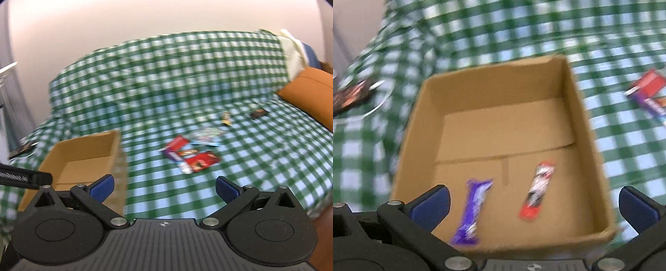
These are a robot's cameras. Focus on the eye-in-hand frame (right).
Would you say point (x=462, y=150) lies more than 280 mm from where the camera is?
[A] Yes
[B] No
[A]
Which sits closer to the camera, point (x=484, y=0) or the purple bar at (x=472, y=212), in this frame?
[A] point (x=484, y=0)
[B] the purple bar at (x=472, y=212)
[B]
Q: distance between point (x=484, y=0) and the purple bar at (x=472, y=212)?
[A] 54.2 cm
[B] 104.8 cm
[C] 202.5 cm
[A]
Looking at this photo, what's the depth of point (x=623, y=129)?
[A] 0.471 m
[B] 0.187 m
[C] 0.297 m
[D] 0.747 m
[A]
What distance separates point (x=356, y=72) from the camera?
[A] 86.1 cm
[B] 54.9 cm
[B]
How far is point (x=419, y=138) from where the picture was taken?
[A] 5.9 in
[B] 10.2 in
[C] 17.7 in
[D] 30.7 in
[C]
